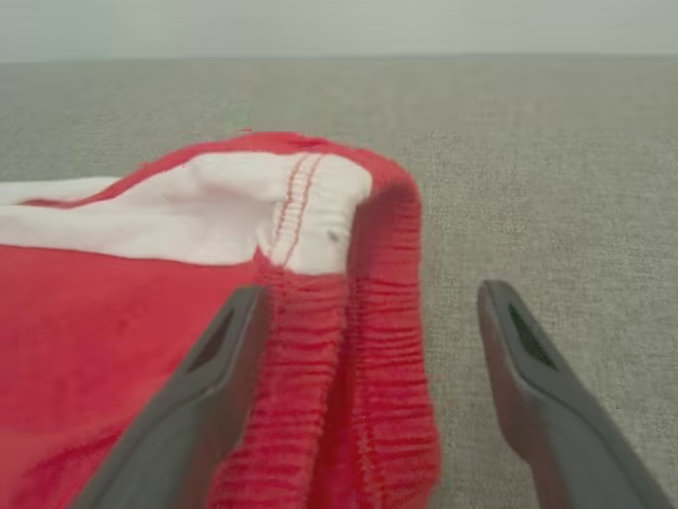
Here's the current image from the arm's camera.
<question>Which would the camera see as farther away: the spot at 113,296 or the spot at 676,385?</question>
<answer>spot at 113,296</answer>
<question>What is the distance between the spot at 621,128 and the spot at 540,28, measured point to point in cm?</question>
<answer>25.8</answer>
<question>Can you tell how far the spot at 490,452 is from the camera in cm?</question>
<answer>12.9</answer>
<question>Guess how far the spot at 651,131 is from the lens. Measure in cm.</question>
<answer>22.7</answer>
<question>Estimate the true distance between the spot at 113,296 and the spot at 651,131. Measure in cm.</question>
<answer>22.7</answer>
